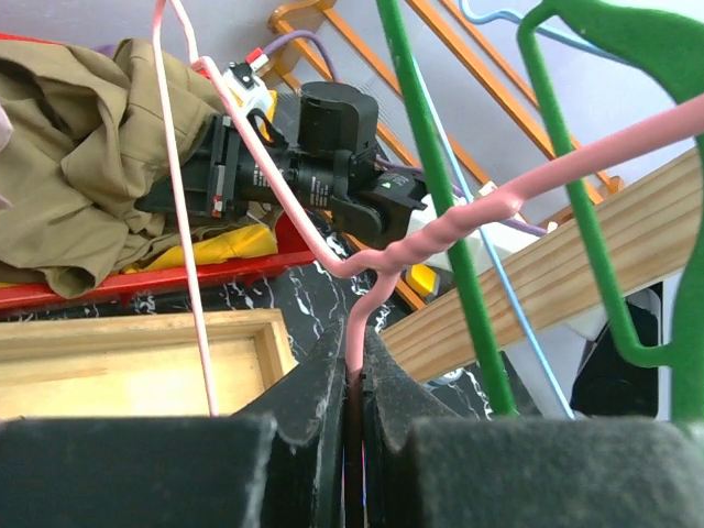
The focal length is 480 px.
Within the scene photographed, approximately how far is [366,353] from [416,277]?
2.050ft

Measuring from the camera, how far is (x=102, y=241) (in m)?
0.415

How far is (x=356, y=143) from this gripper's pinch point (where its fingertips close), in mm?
304

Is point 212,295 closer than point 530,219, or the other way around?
point 212,295

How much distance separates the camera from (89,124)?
1.336ft

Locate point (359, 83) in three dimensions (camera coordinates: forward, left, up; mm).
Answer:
(756, -12, 288)

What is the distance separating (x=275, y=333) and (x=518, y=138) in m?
0.492

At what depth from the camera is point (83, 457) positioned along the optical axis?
32mm

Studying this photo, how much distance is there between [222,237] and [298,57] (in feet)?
1.336

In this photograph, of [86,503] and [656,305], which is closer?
[86,503]

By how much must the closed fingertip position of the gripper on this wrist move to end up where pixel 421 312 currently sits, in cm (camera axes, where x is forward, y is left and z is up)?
(19.2, -5.0, -1.6)

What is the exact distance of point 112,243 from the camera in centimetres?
42.2

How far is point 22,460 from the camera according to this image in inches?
1.25

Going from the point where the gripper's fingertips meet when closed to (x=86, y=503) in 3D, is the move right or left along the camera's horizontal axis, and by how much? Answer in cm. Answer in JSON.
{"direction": "left", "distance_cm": 1.7}

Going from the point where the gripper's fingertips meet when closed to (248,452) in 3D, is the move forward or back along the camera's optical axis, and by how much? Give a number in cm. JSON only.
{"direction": "back", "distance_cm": 11.7}

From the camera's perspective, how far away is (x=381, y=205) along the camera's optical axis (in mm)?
429

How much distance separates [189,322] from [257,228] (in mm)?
118

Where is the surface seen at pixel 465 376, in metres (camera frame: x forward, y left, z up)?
(0.740, -0.179, -0.177)

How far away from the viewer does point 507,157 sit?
0.760m

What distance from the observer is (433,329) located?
12.85 inches

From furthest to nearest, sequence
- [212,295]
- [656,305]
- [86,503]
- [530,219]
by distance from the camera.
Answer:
[530,219], [212,295], [656,305], [86,503]

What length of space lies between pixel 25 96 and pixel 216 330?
0.271 m

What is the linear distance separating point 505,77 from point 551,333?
0.427 m

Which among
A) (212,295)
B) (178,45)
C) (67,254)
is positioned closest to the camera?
(67,254)

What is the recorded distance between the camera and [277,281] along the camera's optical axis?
2.046 feet

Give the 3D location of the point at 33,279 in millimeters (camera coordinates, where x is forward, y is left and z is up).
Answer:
(384, 257, -13)

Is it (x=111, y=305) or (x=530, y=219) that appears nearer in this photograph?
(x=111, y=305)
